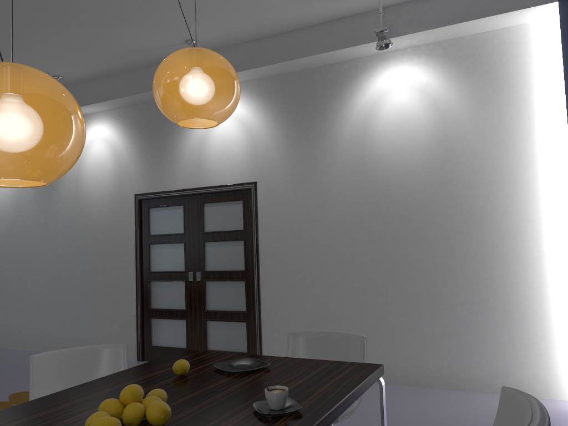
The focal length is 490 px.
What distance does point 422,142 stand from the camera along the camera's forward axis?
4622 millimetres

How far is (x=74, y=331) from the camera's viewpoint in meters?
6.54

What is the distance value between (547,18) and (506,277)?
88.2 inches

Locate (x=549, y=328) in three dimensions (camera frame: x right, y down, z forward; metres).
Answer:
(2.21, 0.96, 4.09)

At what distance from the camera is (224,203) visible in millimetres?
5619

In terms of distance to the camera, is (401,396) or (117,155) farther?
(117,155)

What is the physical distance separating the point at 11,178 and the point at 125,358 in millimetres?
1926

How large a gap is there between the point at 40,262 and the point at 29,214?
72cm

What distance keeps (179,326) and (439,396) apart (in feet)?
9.94

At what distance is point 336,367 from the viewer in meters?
2.23

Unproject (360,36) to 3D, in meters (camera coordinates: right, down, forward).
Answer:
(0.72, -1.66, 4.63)

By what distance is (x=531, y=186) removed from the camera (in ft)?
13.8

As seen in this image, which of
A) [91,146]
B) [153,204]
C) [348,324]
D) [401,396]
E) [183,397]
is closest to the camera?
[183,397]

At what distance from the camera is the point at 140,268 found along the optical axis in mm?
6079

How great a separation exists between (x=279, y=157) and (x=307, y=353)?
2.70 meters

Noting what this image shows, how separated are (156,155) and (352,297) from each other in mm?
2973

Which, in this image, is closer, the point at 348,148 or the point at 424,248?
the point at 424,248

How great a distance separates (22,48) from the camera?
5.14 meters

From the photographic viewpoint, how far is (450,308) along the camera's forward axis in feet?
14.6

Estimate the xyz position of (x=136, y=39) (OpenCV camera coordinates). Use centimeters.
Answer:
(-151, -177, 501)

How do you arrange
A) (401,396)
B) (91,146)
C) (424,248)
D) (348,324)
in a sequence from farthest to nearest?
1. (91,146)
2. (348,324)
3. (424,248)
4. (401,396)

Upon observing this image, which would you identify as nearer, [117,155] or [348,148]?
[348,148]

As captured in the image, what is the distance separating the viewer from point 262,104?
5415mm
